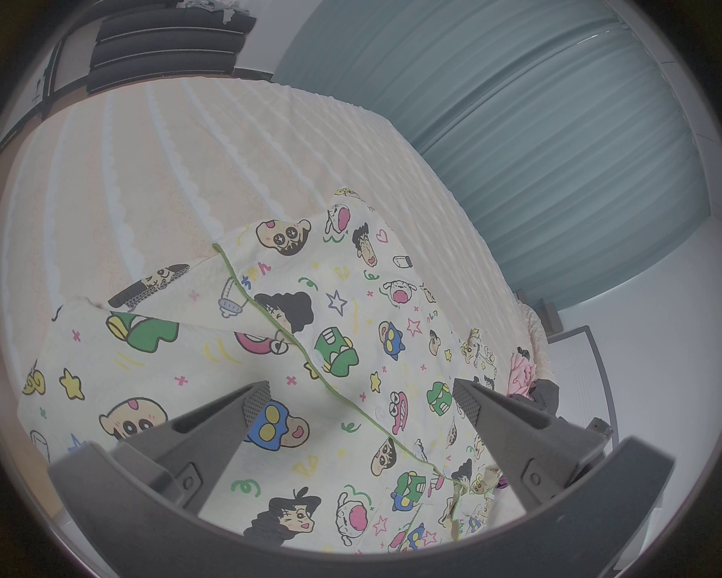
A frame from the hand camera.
distance camera to pixel 363,379 = 18.2 cm
pixel 229,245 distance from lens = 14.4 cm
pixel 367,293 z distance from camera = 24.3 cm
range to pixel 470,298 = 48.8 cm
pixel 350,115 z-depth = 55.3 cm
closer to viewer pixel 221,294 vs pixel 279,235 = pixel 221,294
